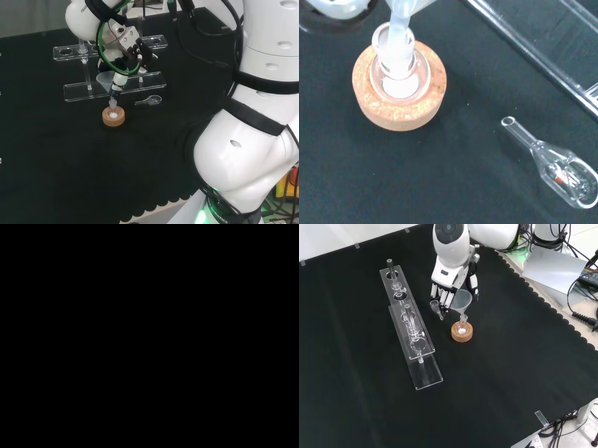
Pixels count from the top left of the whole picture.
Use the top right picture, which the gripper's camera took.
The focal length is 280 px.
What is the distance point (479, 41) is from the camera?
306mm

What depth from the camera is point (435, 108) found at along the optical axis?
0.801ft

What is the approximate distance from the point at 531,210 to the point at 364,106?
169 mm

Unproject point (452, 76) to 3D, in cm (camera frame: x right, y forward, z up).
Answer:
(0.3, 28.5, 3.6)

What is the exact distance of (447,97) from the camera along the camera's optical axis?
0.276m

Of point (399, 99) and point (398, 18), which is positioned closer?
point (398, 18)

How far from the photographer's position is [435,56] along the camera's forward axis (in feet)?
0.836

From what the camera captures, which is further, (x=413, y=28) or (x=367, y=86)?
(x=413, y=28)

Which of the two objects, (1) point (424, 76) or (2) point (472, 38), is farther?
(2) point (472, 38)

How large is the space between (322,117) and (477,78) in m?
0.148

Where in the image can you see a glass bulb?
(560, 170)

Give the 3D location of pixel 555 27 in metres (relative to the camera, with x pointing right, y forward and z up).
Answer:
(0.121, 0.331, 0.099)

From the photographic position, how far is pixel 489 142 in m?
0.268

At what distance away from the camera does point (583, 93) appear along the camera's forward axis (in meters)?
0.305

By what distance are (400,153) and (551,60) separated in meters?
0.191

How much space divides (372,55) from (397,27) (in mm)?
75

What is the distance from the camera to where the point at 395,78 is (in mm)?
229

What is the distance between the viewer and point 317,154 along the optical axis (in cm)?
23.6
